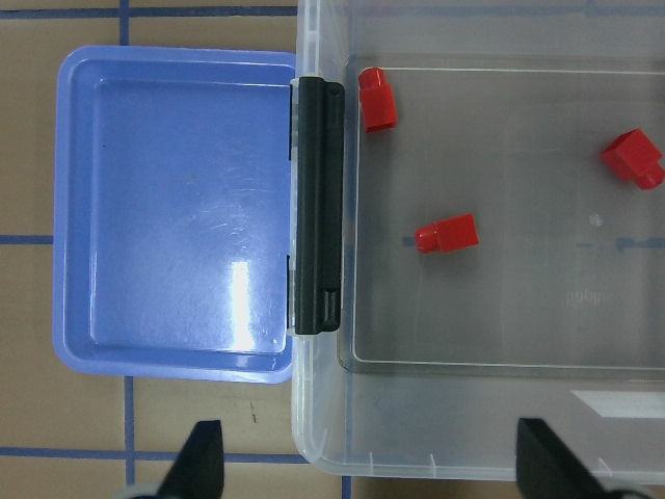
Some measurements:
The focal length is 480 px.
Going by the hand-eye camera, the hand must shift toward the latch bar up.
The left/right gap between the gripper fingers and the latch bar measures 0.027 m to the left.
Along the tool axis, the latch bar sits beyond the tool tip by 0.184 m.
